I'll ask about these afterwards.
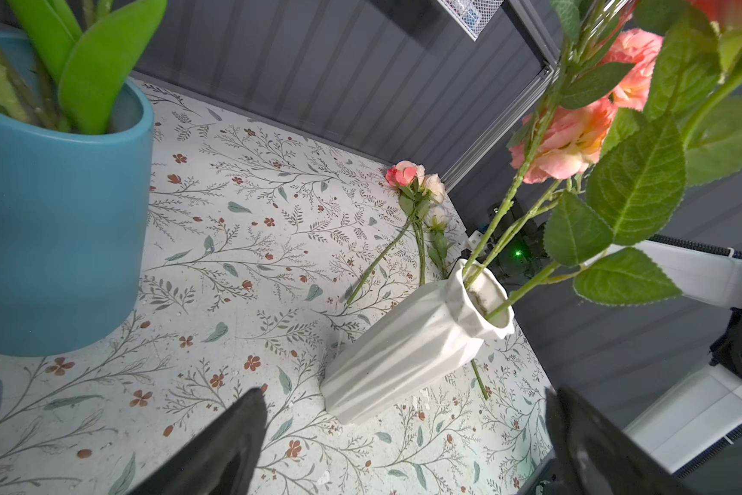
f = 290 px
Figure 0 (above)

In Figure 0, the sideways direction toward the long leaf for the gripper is left.
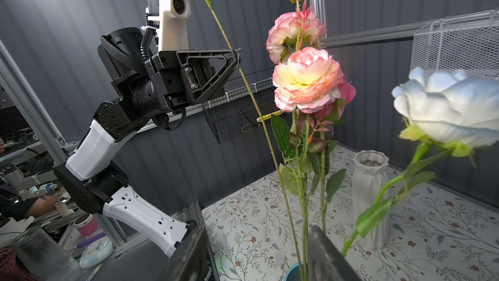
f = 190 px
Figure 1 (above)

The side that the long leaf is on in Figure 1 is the right.
